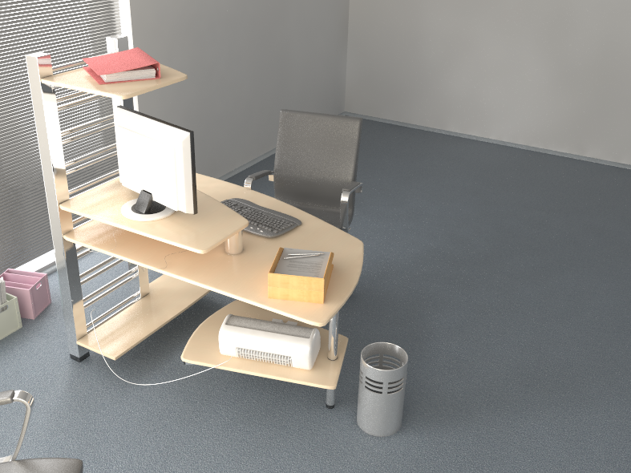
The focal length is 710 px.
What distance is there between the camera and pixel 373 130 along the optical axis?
7120 millimetres

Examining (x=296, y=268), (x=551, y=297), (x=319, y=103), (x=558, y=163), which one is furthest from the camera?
(x=319, y=103)

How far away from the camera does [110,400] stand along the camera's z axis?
11.1 ft

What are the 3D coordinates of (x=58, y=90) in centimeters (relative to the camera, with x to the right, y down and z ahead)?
(-155, -88, 424)

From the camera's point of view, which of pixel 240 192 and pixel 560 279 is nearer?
pixel 240 192

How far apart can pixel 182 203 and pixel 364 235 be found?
2178mm

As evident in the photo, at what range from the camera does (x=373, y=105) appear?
7373 millimetres

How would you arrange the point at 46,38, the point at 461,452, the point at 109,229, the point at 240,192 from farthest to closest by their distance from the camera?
the point at 46,38 → the point at 240,192 → the point at 109,229 → the point at 461,452

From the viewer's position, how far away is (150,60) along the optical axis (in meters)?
3.02

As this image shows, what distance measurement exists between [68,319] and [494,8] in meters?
4.72

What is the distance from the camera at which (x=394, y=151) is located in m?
6.57

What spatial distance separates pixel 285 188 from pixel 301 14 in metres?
2.74

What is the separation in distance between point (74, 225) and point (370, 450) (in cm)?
256

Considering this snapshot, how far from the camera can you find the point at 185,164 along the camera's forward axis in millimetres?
2967

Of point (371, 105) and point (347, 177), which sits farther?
point (371, 105)

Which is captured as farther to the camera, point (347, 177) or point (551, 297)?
point (551, 297)

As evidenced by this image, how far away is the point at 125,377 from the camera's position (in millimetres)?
3554

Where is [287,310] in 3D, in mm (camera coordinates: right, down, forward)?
(-110, 290, 2794)

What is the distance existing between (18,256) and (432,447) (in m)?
2.70

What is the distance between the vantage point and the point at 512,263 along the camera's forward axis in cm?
471

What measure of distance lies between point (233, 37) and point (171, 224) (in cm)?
286

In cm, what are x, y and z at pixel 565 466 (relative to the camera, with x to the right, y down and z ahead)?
(108, 99, 310)

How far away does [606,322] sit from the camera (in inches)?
162
